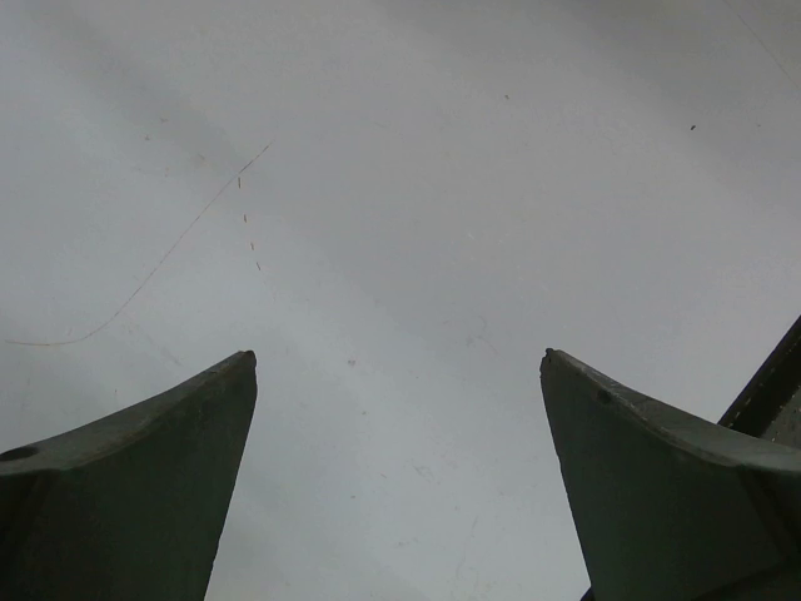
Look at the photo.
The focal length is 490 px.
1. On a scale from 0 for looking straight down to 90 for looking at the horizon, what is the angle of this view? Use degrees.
approx. 9 deg
